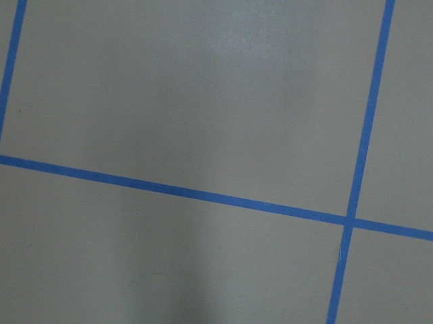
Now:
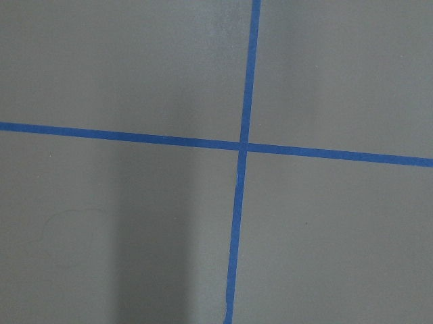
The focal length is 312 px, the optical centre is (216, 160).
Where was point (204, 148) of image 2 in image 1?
[307, 219]
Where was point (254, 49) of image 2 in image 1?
[371, 115]
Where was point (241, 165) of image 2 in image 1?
[345, 241]
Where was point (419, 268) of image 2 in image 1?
out of view
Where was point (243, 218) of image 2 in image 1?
[342, 299]
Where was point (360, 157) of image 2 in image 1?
out of view
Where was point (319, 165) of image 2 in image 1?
[429, 248]
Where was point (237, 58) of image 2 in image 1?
[353, 123]
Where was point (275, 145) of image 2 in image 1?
[384, 223]
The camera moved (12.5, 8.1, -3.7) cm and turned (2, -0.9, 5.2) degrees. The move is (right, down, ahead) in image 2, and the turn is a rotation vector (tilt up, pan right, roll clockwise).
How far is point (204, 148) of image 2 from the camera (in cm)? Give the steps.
Match in image 1: (307, 219)
Lens distortion: small
Corrected for the turn = (307, 219) rotated by (-2, 0.9, -5.2) degrees = (319, 222)
Shift in x = 319 - 204 = 115 px
Pixels from centre = 319 - 216 = 103 px
Depth = (focal length * move right - pixels from centre * move ahead) / shift = (312 * 12.5 - 103 * (-3.7)) / 115 = (3900 - (-381.1)) / 115 = 4281.1 / 115 = 37.2 cm
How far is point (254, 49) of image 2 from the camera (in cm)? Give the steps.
Match in image 1: (371, 115)
Lens distortion: small
Corrected for the turn = (371, 115) rotated by (-2, 0.9, -5.2) degrees = (372, 112)
Shift in x = 372 - 254 = 118 px
Pixels from centre = 372 - 216 = 156 px
Depth = (focal length * move right - pixels from centre * move ahead) / shift = (312 * 12.5 - 156 * (-3.7)) / 118 = (3900 - (-577.2)) / 118 = 4477.2 / 118 = 37.9 cm
